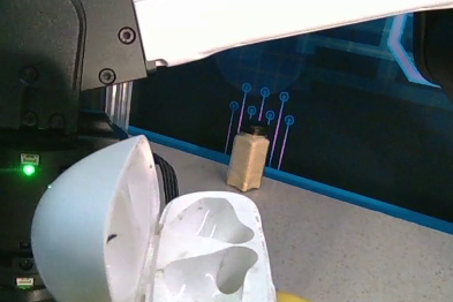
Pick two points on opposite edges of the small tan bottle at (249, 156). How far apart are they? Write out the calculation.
Physical size ~ 5.1 cm
Edges: (232, 153), (265, 159)
Size in the image = sqrt((265 - 232)**2 + (159 - 153)**2) = 34 px
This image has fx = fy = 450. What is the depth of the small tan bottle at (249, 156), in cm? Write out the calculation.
Distance from the camera = focal length * physical size / size in the image = 450 * 5.1 / 34 = 67.5 cm
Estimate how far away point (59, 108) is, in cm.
16.5
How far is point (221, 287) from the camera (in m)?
0.075
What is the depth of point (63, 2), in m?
0.154
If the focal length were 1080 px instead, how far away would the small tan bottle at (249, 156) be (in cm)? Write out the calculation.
Distance from the camera = focal length * physical size / size in the image = 1080 * 5.1 / 34 = 162.0 cm
